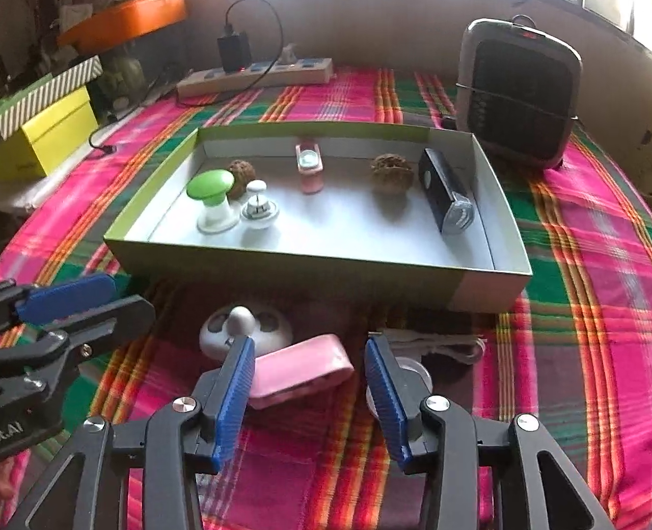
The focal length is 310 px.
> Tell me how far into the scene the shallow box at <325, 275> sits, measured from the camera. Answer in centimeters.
14.8
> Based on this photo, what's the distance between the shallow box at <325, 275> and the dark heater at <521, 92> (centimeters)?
23.5
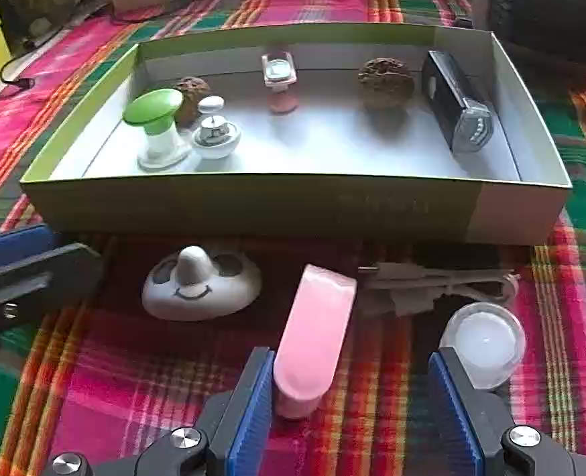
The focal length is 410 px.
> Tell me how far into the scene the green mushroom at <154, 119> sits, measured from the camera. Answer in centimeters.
19.0
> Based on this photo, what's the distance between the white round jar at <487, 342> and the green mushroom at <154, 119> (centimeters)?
17.4
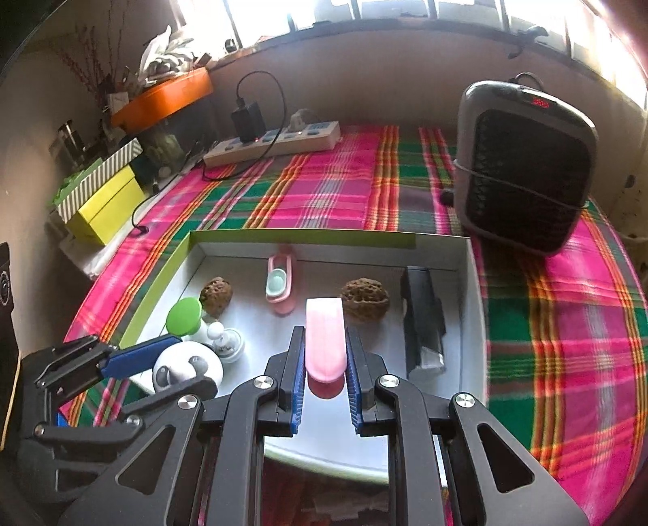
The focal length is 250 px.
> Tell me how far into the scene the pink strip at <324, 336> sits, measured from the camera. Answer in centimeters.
10.7
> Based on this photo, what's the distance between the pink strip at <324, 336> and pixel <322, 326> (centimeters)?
0.5
